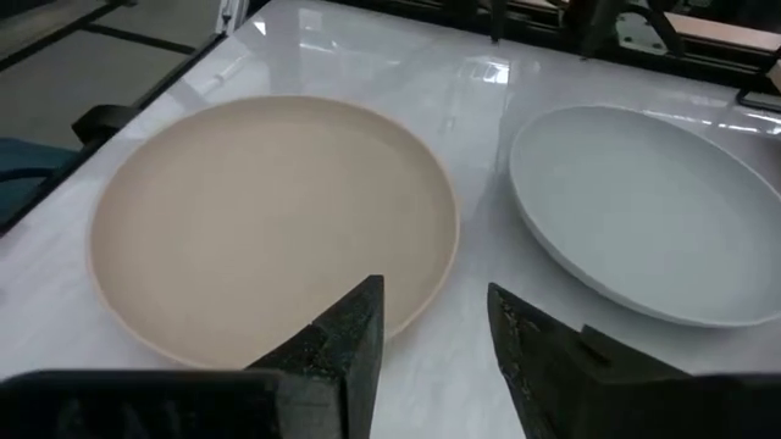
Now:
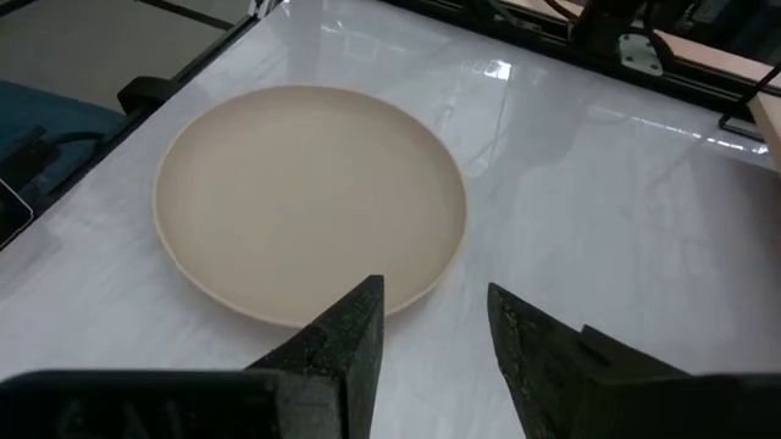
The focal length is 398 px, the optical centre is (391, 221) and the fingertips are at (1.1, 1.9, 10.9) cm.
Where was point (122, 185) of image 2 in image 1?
[67, 220]
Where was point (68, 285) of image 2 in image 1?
out of view
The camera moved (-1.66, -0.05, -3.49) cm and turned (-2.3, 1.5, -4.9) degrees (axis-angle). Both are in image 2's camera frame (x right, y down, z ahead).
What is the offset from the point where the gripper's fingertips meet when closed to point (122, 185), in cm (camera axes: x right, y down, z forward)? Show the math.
In image 1: (67, 220)
Lens distortion: small
With the camera's turn undone = (67, 220) rotated by (2.3, -1.5, 4.9) degrees = (51, 175)
Shift in x = 51 − 122 = -71 px
Pixels from centre = 51 − 391 = -340 px
Depth = (focal length × move right − pixels from centre × move ahead) ÷ shift = (398 × (-1.66) − (-340) × (-3.49)) ÷ (-71) = (-660.68 − 1186.6) ÷ (-71) = -1847.28 ÷ (-71) = 26.0 cm
Right of the camera ≈ -17.8 cm
Down from the camera ≈ -2.4 cm
From the fingertips = (right, down, depth) − fingertips = (-17.8, -2.4, 26.0) − (1.1, 1.9, 10.9) = (-18.9, -4.3, 15.1) cm
Between the fingers? no
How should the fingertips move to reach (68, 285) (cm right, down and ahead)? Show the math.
In image 1: out of view, so can't triangulate
Estimated depth ≈ 21.5 cm
Right of the camera ≈ -17.7 cm
Down from the camera ≈ 3.5 cm
From the fingertips = (right, down, depth) − fingertips = (-17.7, 3.5, 21.5) − (1.1, 1.9, 10.9) = (-18.8, 1.6, 10.6) cm
Between the fingers? no
